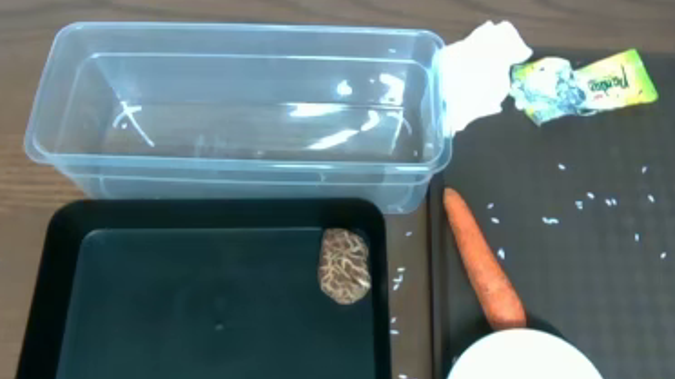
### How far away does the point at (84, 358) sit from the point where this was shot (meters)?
0.462 meters

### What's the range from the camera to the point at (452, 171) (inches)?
21.0 inches

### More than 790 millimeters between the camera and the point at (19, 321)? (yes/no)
No

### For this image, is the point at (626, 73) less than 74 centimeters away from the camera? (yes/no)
Yes

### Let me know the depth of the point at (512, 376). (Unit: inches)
16.9 inches

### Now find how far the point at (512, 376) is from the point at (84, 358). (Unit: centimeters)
33.1 centimeters

